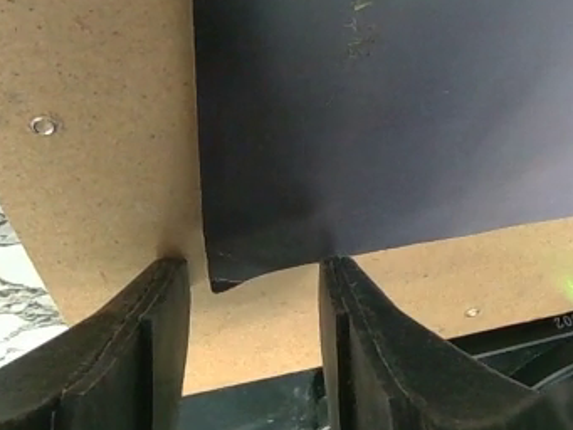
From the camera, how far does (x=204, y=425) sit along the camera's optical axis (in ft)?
0.74

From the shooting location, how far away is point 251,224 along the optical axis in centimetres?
14.3

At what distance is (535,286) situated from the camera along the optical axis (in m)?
0.20

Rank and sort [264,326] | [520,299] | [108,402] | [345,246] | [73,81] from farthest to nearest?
[520,299] > [264,326] > [345,246] > [73,81] > [108,402]

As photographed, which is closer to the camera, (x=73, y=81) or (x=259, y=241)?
(x=73, y=81)

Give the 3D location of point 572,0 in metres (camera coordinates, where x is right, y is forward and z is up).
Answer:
(0.051, 0.116, 0.038)

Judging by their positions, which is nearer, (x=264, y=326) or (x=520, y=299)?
(x=264, y=326)

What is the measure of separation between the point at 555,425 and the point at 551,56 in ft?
0.35

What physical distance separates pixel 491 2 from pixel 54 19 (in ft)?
0.24

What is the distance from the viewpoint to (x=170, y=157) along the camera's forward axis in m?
0.12

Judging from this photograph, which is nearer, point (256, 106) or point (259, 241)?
point (256, 106)

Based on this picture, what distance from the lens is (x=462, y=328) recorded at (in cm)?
20.8

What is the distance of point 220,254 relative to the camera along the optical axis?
149 mm

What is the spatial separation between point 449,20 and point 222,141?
0.05 m

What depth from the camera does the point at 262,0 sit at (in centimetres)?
10.2

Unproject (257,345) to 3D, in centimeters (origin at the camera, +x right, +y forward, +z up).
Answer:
(-0.8, 18.6, -3.6)

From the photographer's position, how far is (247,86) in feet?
0.38

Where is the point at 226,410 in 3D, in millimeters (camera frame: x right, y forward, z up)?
(-20, 219, -64)

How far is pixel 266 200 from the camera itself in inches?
5.44

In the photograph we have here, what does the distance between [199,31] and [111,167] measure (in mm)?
34

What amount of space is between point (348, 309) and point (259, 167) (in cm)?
3.6

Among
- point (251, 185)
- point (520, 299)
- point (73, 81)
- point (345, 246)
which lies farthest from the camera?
point (520, 299)

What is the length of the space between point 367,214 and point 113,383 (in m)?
0.08
